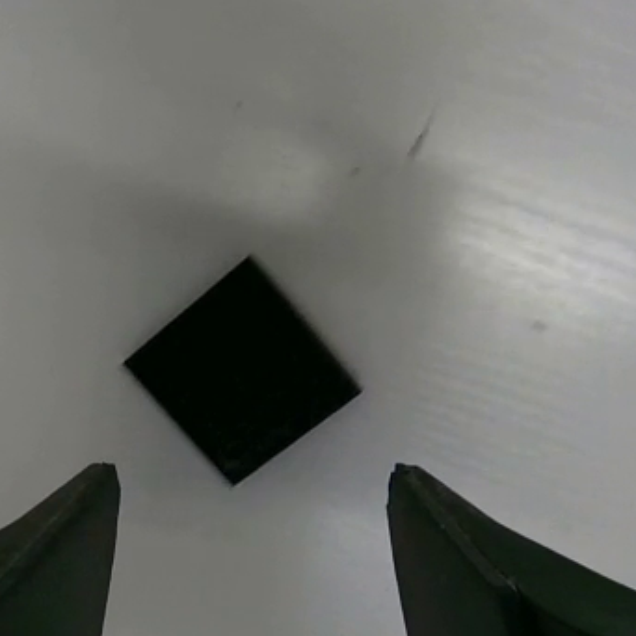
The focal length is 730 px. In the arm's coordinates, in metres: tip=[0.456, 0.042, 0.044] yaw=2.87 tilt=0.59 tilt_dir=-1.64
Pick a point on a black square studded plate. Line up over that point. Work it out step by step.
Black square studded plate: at (237, 369)
Spot straight below the gripper: (280, 397)
Offset right in the image ~ -0.012 m
Offset up in the image ~ 0.008 m
Image right, in the arm's axes = (cos(yaw), sin(yaw)) = (cos(2.87), sin(2.87)) = (-0.963, 0.268)
Image up, in the arm's axes = (-sin(yaw), cos(yaw)) = (-0.268, -0.963)
Move = offset right * image right + offset up * image up = -0.012 * (-0.963, 0.268) + 0.008 * (-0.268, -0.963) = (0.009, -0.011) m
New position = tip + move = (0.456, 0.042) + (0.009, -0.011) = (0.465, 0.031) m
Length of the move = sqrt(0.009**2 + (-0.011)**2) = 0.014 m
Lined up already (within 0.02 m)? 0.014 < 0.02, so yes
